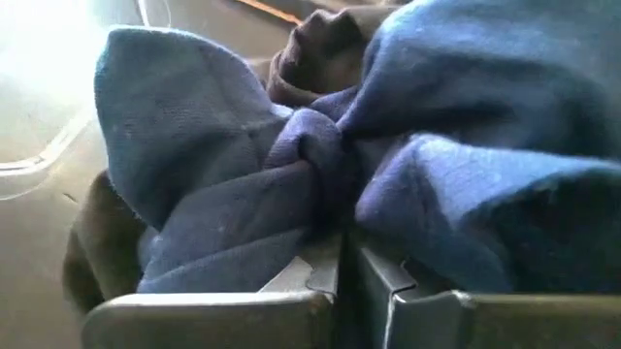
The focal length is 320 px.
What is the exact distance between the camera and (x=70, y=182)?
6.40 inches

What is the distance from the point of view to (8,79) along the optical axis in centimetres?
17.9

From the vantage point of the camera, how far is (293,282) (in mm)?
62

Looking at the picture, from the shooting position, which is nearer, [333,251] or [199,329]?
[199,329]

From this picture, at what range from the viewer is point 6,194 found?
6.39 inches

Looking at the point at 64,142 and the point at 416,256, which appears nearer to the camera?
the point at 416,256

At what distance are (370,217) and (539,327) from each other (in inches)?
1.97

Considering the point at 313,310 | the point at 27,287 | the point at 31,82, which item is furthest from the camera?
the point at 31,82

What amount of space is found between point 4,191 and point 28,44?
89 mm

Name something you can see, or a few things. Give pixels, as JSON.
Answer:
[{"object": "navy towel", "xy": [310, 179]}]

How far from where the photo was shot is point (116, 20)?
0.611ft

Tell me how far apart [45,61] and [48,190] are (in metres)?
0.078

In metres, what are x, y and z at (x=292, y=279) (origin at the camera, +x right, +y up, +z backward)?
(-0.005, -0.021, -0.063)

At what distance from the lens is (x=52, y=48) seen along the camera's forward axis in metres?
0.183

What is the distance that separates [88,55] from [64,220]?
3.74 inches

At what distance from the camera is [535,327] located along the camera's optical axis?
0.036 m

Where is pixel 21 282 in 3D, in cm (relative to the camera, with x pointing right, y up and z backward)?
(-14.2, -5.2, -15.1)

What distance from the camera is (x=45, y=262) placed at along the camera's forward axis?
15.3 cm
